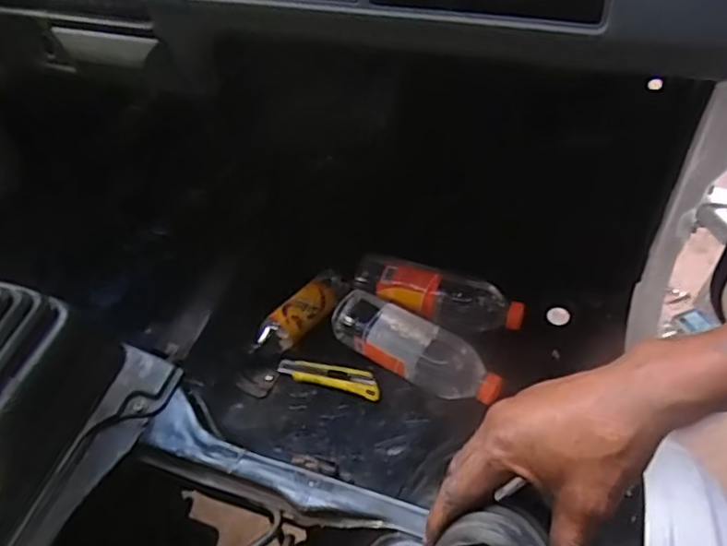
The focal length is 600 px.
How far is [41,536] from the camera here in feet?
1.78

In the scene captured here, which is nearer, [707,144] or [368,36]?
[368,36]

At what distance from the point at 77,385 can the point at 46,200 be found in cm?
66.7

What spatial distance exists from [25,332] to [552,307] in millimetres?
678

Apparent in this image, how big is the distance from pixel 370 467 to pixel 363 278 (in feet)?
0.92

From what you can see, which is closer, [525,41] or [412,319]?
[525,41]

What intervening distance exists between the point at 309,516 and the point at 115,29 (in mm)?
463

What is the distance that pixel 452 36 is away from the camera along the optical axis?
41.5 cm

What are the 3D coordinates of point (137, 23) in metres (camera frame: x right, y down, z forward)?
(-0.193, -0.213, 0.515)

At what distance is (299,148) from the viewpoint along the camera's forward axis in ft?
2.89

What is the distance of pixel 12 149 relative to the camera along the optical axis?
1074 millimetres

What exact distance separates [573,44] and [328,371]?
56.8 centimetres

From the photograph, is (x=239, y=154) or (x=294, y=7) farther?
(x=239, y=154)

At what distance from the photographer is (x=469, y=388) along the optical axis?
792 millimetres

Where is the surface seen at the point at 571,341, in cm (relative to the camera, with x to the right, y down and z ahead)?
(29.5, 9.7, 85.4)

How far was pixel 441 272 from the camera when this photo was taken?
88.5cm

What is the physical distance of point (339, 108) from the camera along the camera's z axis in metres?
0.81

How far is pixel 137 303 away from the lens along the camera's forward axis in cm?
102.5

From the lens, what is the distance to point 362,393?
2.696 feet

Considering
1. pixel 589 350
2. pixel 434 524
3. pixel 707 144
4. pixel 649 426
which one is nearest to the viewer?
pixel 649 426

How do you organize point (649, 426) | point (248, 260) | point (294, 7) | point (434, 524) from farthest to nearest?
point (248, 260)
point (294, 7)
point (434, 524)
point (649, 426)

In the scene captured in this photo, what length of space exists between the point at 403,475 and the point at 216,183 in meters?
0.52

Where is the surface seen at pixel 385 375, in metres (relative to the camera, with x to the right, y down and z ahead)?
(0.030, 0.143, 0.841)
